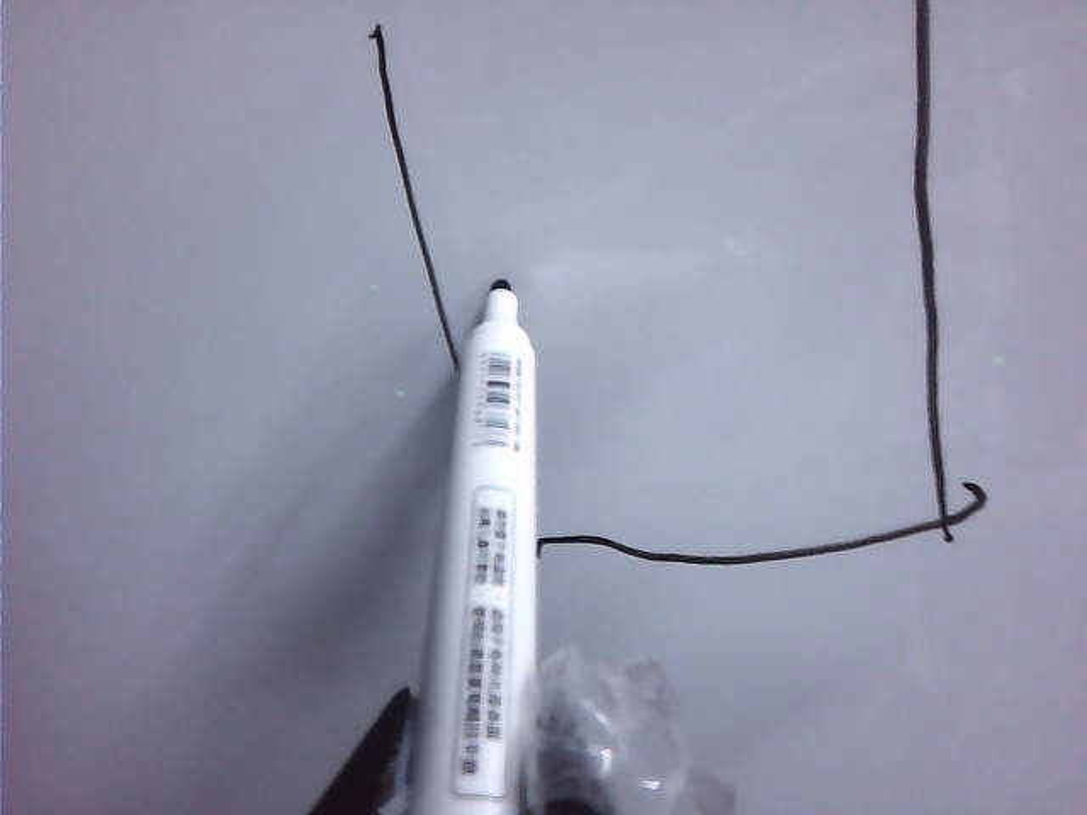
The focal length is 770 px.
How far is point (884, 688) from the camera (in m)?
0.180
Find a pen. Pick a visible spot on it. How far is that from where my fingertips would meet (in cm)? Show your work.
Where the fingertips would meet: at (481, 705), depth ≈ 9.6 cm
Pen: at (484, 561), depth ≈ 10.5 cm
Forward = object depth - fingertip depth = 10.5 - 9.6 = 0.9 cm
Right of the fingertips ≈ 0.0 cm
Down from the fingertips ≈ -1.6 cm
Straight-line distance = sqrt(forward^2 + right^2 + down^2) = sqrt(0.9^2 + 0.0^2 + (-1.6)^2) = 1.8 cm
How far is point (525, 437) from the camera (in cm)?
12.5
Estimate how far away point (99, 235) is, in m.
0.158
